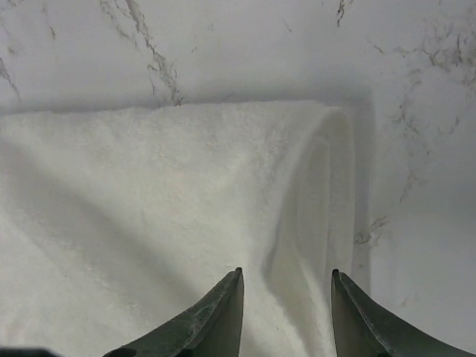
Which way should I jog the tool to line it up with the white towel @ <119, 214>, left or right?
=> left
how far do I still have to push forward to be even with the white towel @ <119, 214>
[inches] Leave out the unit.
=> 3.1
